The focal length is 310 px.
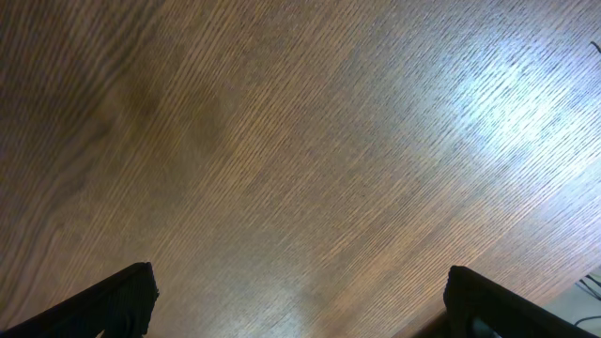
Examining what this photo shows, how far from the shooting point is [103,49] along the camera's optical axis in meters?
0.183

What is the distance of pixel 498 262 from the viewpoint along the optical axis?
0.252m

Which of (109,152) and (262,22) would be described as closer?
(262,22)

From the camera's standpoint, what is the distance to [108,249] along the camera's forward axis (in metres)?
0.242

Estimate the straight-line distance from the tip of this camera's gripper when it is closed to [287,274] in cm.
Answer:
17.0

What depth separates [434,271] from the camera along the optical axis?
25.5cm

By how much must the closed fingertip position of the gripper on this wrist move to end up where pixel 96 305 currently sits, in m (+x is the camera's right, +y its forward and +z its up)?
(-0.046, -0.026, 0.003)

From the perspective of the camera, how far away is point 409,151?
21.2cm

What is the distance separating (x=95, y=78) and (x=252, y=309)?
8.57 inches

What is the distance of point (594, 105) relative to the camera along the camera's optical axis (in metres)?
0.199

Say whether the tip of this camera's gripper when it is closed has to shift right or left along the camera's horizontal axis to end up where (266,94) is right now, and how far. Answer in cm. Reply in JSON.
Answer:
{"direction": "left", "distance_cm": 2.0}

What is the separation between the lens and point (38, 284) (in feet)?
0.841

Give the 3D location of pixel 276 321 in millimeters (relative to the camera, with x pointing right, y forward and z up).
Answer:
(-19, 277, -141)

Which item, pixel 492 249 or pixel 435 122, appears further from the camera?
pixel 492 249

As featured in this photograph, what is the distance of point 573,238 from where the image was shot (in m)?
0.243

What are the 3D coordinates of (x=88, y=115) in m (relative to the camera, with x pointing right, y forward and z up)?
(-0.138, 0.199, 0.035)

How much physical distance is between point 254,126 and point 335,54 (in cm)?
6.8

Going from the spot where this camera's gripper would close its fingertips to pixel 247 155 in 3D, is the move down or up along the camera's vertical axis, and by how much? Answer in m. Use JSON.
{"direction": "up", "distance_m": 0.043}

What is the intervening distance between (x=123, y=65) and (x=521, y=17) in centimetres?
24.2

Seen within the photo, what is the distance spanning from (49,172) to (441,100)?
0.905 ft

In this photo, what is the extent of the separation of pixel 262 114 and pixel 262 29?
0.051m

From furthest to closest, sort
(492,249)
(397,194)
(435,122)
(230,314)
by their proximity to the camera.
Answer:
(230,314) → (492,249) → (397,194) → (435,122)

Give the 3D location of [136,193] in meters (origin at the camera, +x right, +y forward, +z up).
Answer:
(-0.118, 0.223, -0.019)

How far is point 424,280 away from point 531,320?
0.711 feet

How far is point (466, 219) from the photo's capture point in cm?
23.5

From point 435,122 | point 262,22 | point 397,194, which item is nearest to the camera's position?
point 262,22
